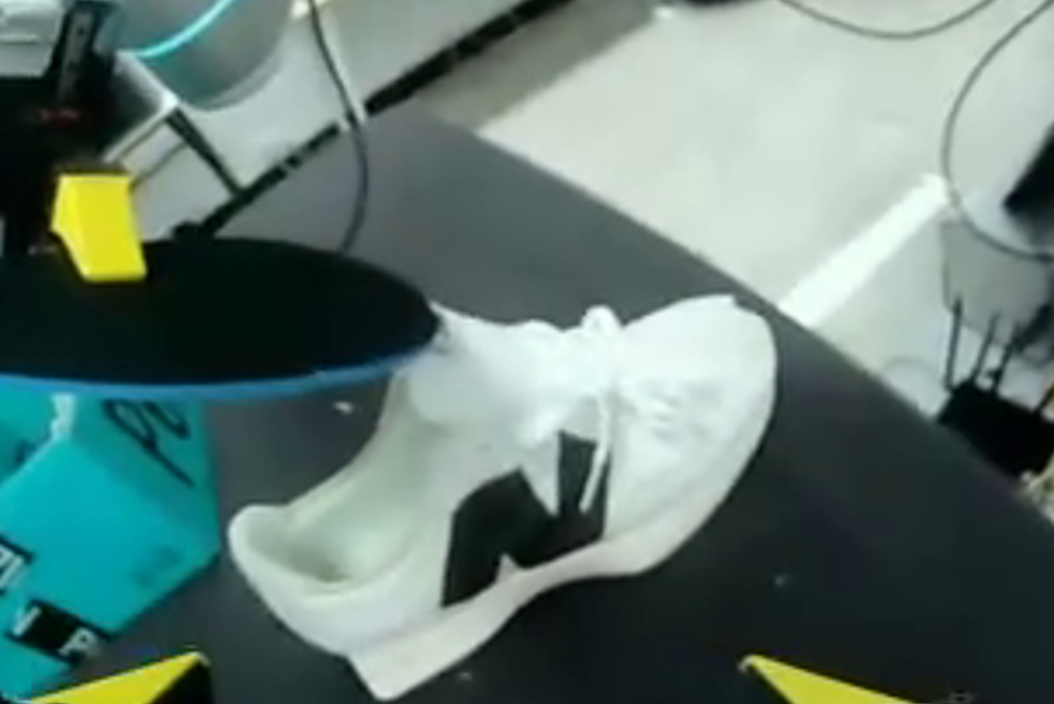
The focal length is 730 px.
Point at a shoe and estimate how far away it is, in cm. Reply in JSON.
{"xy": [539, 459], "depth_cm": 32.8}
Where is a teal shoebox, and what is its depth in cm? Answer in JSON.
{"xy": [64, 511], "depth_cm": 44.0}
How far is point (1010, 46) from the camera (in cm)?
159.7
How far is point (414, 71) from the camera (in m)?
3.209
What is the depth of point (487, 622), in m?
0.357
